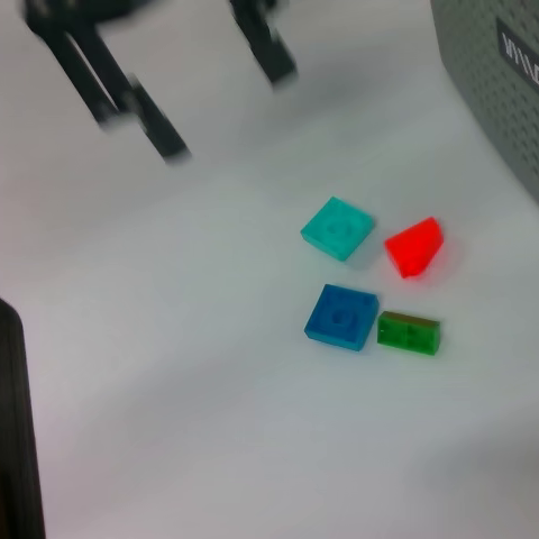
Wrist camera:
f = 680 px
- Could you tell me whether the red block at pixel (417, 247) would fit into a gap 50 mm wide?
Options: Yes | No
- Yes
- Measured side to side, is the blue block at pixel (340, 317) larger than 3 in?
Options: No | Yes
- No
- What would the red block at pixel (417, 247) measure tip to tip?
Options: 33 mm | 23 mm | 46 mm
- 33 mm
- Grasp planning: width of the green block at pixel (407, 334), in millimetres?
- 18 mm
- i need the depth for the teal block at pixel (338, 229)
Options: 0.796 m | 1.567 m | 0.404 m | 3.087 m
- 0.404 m
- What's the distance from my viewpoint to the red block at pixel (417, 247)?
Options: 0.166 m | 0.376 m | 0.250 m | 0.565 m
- 0.376 m
